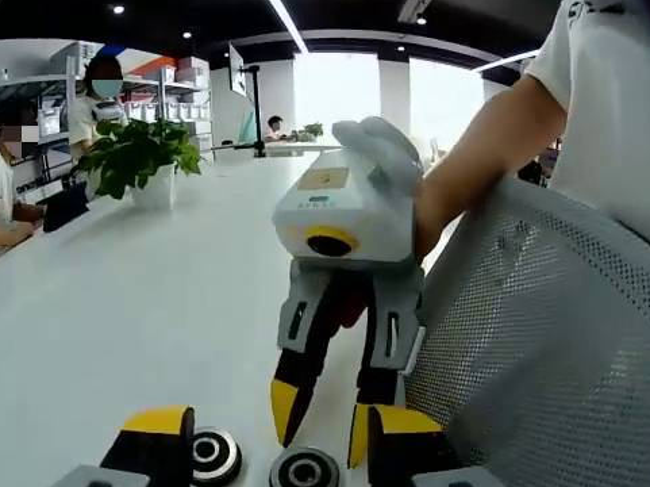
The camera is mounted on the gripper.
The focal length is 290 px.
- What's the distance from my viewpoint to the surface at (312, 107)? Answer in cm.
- Roughly 504.6 cm
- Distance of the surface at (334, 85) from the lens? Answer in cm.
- Roughly 491.1 cm
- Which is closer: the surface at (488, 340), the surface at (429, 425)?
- The surface at (429, 425)
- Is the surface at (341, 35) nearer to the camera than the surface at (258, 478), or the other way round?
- The surface at (258, 478)
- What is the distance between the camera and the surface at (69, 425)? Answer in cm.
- Roughly 12.9 cm
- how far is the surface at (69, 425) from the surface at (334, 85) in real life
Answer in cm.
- Roughly 576.2 cm
